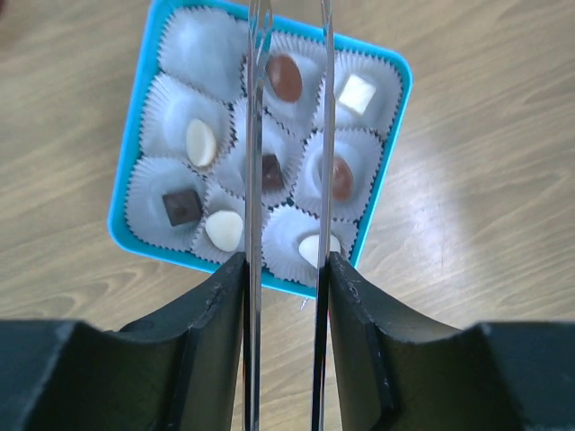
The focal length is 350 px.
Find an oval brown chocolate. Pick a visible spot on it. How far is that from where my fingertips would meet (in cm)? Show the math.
Where the fingertips would meet: at (286, 260), depth ≈ 14.9 cm
Oval brown chocolate: at (342, 181), depth ≈ 28.4 cm
Forward = object depth − fingertip depth = 28.4 − 14.9 = 13.5 cm
Right of the fingertips ≈ 4.4 cm
Down from the fingertips ≈ -4.7 cm
Total distance = √(forward² + right² + down²) = √(13.5² + 4.4² + (-4.7)²) = 15.0 cm
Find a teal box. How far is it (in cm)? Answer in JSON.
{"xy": [128, 147], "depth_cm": 25.4}
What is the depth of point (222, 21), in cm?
25.4
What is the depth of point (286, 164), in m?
0.281
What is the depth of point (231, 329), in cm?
11.2
